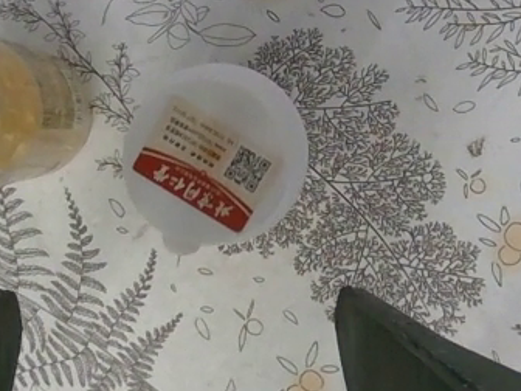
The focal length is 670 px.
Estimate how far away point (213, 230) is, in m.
0.16
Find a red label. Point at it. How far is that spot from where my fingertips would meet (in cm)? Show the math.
Where the fingertips would meet: at (176, 304), depth ≈ 14.9 cm
Red label: at (180, 179), depth ≈ 15.8 cm
Forward = object depth − fingertip depth = 15.8 − 14.9 = 0.9 cm
Right of the fingertips ≈ 0.1 cm
Down from the fingertips ≈ -2.8 cm
Distance = √(forward² + right² + down²) = √(0.9² + 0.1² + (-2.8)²) = 2.9 cm
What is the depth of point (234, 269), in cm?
26.7
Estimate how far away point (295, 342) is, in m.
0.27
